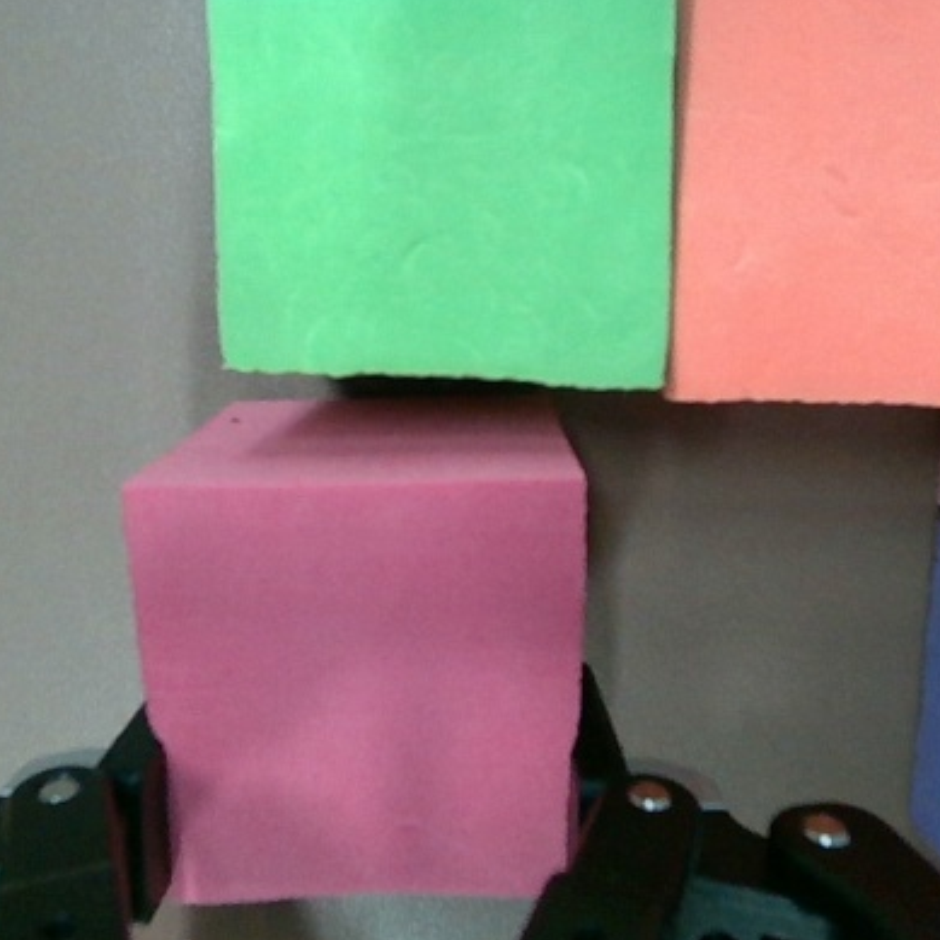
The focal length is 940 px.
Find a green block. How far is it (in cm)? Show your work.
Position in the image: (445, 88)
Opposite edges: (216, 149), (670, 153)
Span in the image = √((670 - 216)² + (153 - 149)²) = 454 px
True span ≈ 5.8 cm
Depth = focal length · true span / span in the image = 940 · 5.8 / 454 = 12.0 cm
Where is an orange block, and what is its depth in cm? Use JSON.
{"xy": [924, 105], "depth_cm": 11.6}
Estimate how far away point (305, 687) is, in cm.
12.1
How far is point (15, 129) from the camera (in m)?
0.18
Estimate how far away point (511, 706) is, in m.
0.12
